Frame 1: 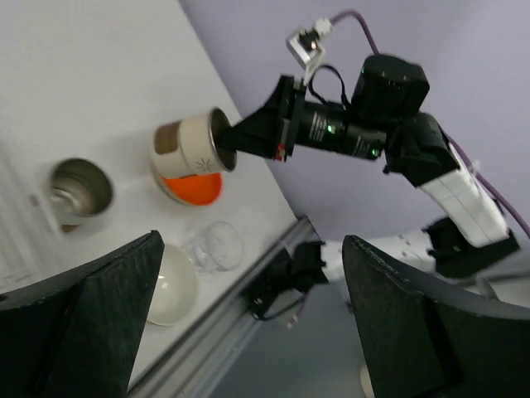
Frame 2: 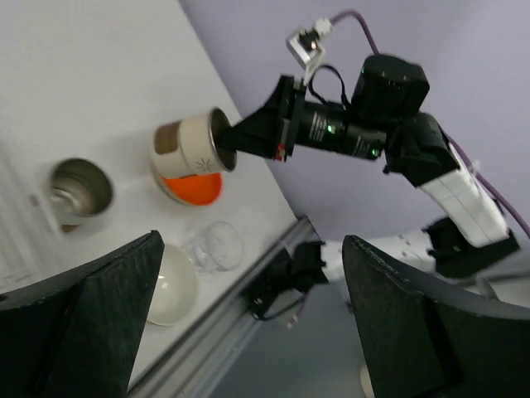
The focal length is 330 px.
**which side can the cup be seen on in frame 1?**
Left.

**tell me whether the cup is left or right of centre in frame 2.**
Left.

